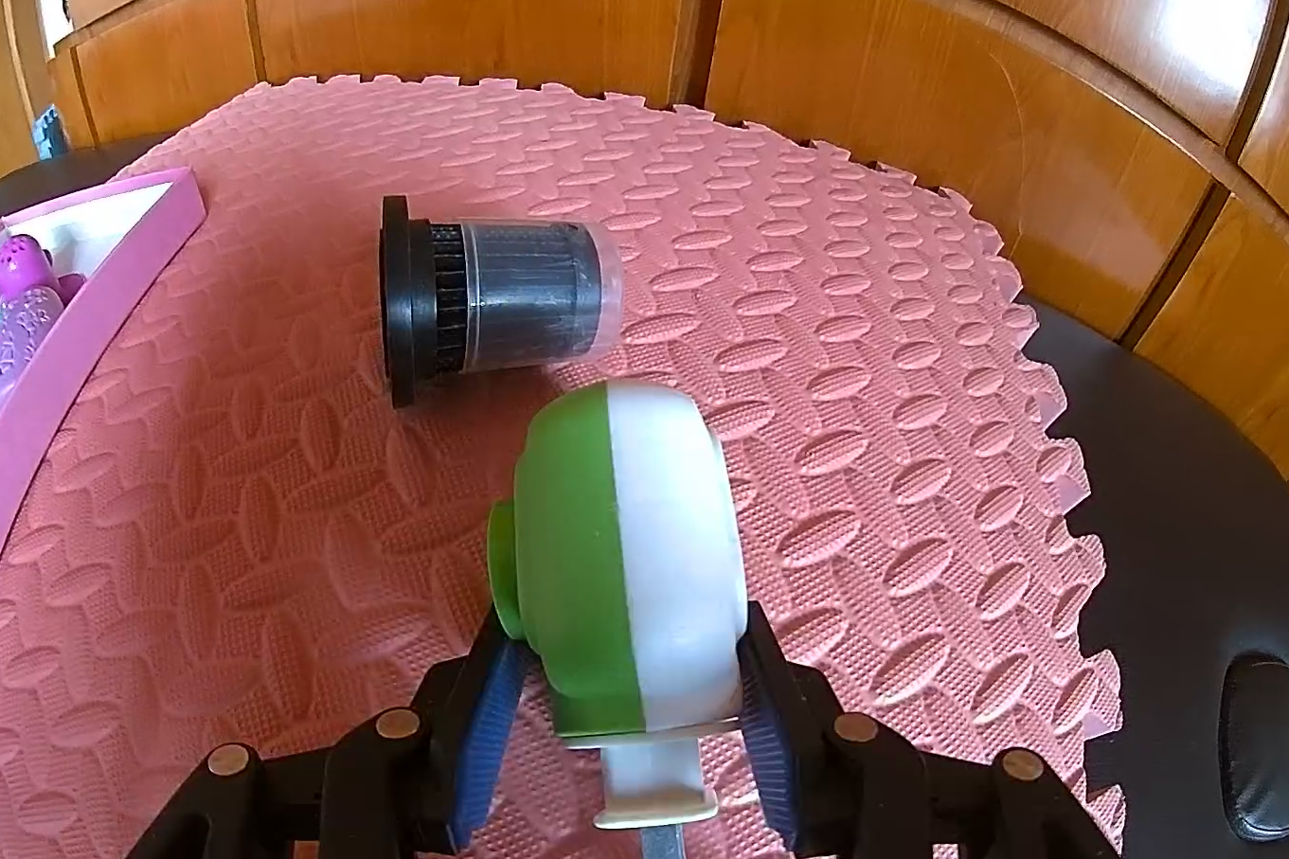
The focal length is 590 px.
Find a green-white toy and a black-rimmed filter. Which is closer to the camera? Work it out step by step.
Green-white toy: pixel (615, 557), depth ≈ 8.4 cm
Black-rimmed filter: pixel (473, 295), depth ≈ 13.4 cm
Compare the depths: 8.4 < 13.4
Closer: green-white toy
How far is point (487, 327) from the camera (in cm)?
13.9
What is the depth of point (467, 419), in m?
0.161
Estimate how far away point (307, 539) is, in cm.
13.3
